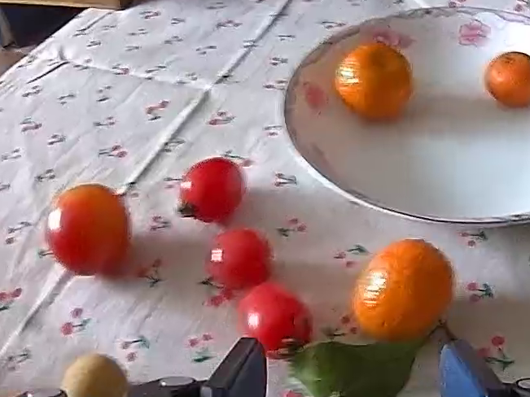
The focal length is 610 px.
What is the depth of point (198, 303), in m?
0.26
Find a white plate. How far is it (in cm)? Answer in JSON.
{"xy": [457, 159], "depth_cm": 30.8}
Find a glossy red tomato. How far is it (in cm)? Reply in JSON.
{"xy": [240, 251], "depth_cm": 25.5}
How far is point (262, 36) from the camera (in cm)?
41.8
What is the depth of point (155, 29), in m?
0.44
